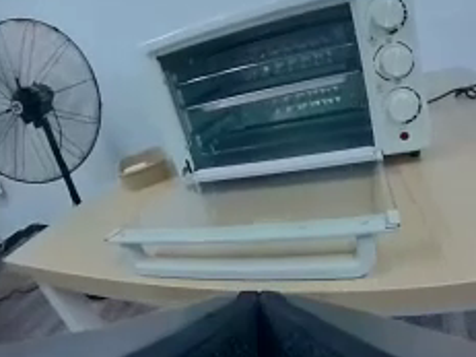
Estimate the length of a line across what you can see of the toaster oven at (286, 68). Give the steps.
Physical size ~ 24.7 cm
Edges: (275, 5), (305, 168)
Size in the image = sqrt((305 - 275)**2 + (168 - 5)**2) = 166 px
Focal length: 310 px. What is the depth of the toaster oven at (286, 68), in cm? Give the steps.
Distance = focal length * physical size / size in the image = 310 * 24.7 / 166 = 46.1 cm
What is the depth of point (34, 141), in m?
1.34
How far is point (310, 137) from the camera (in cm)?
50.1
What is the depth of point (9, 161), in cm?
126.5
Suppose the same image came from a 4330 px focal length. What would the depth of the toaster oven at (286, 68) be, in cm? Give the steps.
Distance = focal length * physical size / size in the image = 4330 * 24.7 / 166 = 644.3 cm
